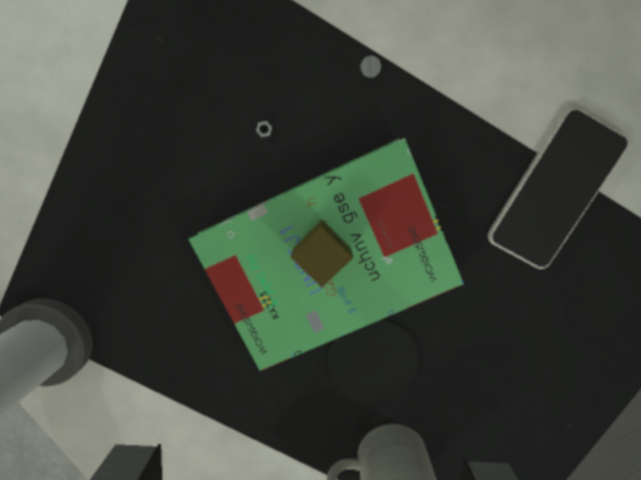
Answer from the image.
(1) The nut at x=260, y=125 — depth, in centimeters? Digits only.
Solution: 41.2
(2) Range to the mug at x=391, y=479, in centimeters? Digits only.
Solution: 40.3
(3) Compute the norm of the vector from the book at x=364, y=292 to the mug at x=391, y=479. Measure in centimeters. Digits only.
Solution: 17.4
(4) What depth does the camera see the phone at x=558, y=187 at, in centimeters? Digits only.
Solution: 42.1
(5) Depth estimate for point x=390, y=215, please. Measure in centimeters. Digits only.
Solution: 40.4
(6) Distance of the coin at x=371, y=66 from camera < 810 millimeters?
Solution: Yes
